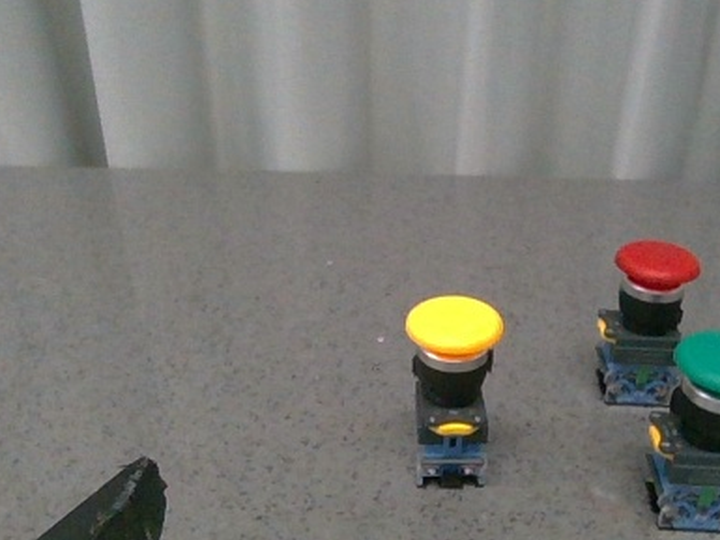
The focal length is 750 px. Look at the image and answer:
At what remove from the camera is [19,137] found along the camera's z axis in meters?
0.674

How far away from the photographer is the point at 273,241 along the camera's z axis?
53.7 centimetres

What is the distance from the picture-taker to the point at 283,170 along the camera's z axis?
26.85 inches

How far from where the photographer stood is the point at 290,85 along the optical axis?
2.110 ft

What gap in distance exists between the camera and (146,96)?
666 millimetres

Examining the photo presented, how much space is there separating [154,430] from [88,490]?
0.141 ft

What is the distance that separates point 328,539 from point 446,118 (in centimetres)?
45.0

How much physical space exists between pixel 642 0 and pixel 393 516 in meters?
0.492

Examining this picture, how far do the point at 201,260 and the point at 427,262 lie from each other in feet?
0.499

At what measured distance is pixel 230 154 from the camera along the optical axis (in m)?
0.704

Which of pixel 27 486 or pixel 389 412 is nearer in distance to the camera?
pixel 27 486

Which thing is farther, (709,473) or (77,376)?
(77,376)

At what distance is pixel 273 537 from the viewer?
0.934 feet

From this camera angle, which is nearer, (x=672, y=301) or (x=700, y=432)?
(x=700, y=432)

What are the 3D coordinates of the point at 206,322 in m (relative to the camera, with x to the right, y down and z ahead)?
(-0.088, 0.031, 0.434)

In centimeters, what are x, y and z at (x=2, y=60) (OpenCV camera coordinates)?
(-29.7, -17.4, 64.4)

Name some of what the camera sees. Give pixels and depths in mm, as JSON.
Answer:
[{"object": "red button", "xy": [651, 324], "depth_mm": 343}, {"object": "yellow button", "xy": [453, 387], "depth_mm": 288}, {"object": "green button", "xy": [715, 426], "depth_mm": 260}]

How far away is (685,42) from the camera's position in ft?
2.012
